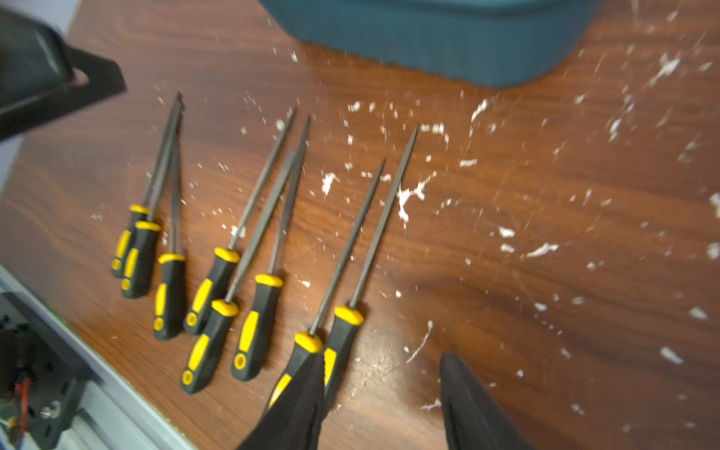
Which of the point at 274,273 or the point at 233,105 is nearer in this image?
the point at 274,273

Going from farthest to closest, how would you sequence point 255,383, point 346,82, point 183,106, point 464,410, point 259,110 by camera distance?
point 183,106
point 259,110
point 346,82
point 255,383
point 464,410

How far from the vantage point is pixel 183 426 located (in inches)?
7.40

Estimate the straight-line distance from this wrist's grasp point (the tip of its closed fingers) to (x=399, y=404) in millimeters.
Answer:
63

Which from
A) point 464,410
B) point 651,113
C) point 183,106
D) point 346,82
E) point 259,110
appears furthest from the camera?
point 183,106

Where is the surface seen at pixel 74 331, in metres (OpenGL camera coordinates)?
(-0.295, -0.099, -0.254)

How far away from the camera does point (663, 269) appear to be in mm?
114

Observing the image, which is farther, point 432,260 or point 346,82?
point 346,82

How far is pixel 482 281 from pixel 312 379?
0.336ft

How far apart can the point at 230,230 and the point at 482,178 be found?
19.1cm

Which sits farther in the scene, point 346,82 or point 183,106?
point 183,106

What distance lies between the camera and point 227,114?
23.6 centimetres

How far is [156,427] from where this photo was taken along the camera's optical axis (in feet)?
0.65

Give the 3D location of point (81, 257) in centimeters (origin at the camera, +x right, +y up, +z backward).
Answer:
(-30.9, -3.2, -27.3)

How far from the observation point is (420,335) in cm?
14.3

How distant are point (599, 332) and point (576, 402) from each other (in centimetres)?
3.2

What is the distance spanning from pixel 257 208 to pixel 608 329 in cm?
22.3

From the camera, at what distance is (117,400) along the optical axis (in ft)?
0.71

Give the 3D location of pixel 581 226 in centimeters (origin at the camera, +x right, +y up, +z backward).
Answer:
(10.8, 0.0, -12.7)

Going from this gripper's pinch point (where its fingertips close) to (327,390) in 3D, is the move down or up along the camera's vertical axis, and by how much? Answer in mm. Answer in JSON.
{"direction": "down", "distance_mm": 34}

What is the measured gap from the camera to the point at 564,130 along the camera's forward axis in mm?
138

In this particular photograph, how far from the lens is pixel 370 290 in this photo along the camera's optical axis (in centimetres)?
15.8

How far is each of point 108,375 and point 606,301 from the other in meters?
0.37

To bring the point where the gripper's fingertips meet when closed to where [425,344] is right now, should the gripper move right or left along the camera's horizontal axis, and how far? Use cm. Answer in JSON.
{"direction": "right", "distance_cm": 2.8}

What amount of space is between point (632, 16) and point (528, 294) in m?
0.15

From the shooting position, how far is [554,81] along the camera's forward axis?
0.14 meters

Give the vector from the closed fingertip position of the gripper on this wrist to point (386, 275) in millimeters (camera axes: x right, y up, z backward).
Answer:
(7, 22, -61)
